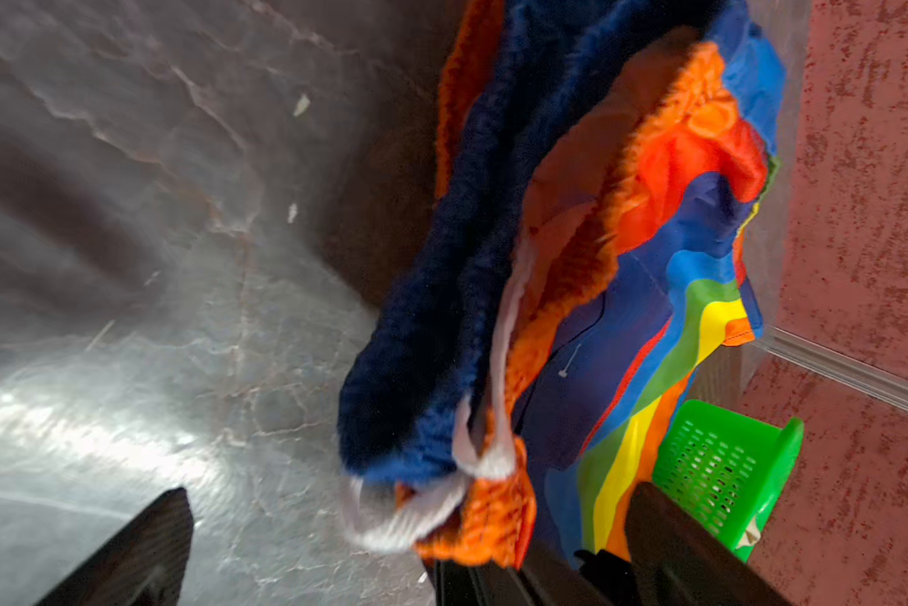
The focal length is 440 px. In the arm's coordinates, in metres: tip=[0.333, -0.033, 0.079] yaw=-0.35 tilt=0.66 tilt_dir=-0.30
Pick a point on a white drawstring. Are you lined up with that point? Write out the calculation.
White drawstring: pixel (409, 522)
Going straight down, the gripper lands at: (345, 441)
Offset right in the image ≈ 0.005 m
Offset up in the image ≈ -0.011 m
Image right, in the arm's axes = (cos(yaw), sin(yaw)) = (cos(-0.35), sin(-0.35)) = (0.939, -0.343)
Image up, in the arm's axes = (-sin(yaw), cos(yaw)) = (0.343, 0.939)
Move = offset right × image right + offset up × image up = 0.005 × (0.939, -0.343) + (-0.011) × (0.343, 0.939) = (0.001, -0.012) m
Target = tip + move = (0.333, -0.033) + (0.001, -0.012) = (0.334, -0.045) m
Distance to move = √(0.001² + (-0.012)²) = 0.012 m
Lined up (within 0.02 m)? 0.012 < 0.02, so yes
